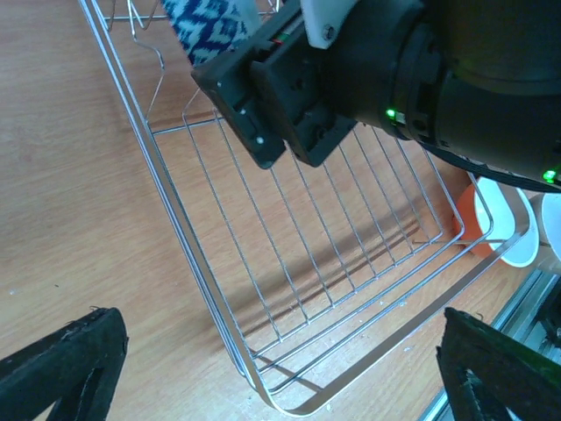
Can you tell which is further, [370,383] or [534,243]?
[534,243]

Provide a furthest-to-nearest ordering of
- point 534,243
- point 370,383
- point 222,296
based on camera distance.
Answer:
point 534,243
point 370,383
point 222,296

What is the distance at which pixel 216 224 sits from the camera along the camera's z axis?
0.995 feet

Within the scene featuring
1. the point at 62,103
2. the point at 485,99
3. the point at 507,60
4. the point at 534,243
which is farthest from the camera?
the point at 534,243

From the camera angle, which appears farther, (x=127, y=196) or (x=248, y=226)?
(x=248, y=226)

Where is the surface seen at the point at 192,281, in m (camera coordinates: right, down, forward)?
(-0.070, 0.060, 0.281)

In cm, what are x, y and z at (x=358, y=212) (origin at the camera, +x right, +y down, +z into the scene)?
(8.9, 0.5, 37.9)

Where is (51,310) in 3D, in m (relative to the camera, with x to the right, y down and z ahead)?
(-0.156, 0.070, 0.234)

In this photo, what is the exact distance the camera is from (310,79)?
5.93 inches

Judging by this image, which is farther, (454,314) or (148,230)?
(148,230)

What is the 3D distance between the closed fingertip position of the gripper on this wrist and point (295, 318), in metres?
0.226

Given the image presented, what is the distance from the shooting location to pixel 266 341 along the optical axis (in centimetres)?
29.3

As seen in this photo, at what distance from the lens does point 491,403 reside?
0.259 ft

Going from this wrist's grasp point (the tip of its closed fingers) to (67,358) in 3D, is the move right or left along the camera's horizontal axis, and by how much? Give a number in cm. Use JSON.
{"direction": "left", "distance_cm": 4.4}

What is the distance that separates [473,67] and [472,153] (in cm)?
4.6

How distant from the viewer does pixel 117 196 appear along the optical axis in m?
0.274

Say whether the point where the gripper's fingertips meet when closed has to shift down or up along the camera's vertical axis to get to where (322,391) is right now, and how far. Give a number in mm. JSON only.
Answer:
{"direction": "down", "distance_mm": 71}

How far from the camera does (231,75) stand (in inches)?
5.82

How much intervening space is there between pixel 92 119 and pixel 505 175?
0.954 ft

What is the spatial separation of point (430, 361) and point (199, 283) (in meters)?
0.266

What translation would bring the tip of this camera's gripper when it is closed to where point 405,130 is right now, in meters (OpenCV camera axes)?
(0.050, -0.065, 0.040)

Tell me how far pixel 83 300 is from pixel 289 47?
0.222 m

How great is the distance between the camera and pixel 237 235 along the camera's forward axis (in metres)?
0.309

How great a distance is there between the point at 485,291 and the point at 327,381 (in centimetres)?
26.1

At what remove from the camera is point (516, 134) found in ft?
0.334

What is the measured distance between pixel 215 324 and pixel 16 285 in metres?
0.141

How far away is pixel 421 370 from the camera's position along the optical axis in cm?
35.6
